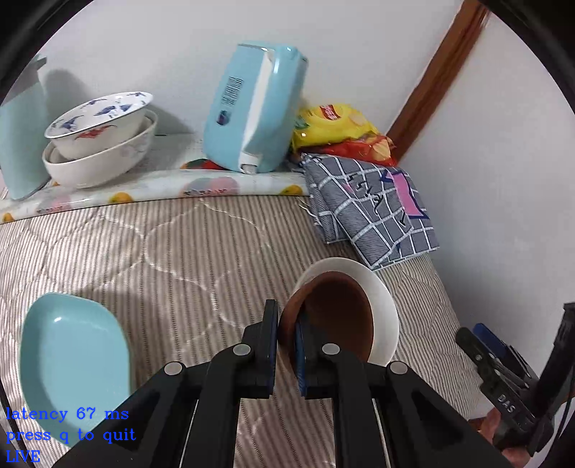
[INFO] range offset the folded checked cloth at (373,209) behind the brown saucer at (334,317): 8 inches.
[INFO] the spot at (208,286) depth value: 9 inches.
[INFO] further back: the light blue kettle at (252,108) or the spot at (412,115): The spot at (412,115).
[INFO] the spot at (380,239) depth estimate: 10 inches.
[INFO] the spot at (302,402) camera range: 7 inches.
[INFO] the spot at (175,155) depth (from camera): 12 inches.
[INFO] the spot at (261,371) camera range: 3 inches.
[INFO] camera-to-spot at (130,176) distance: 10 inches.
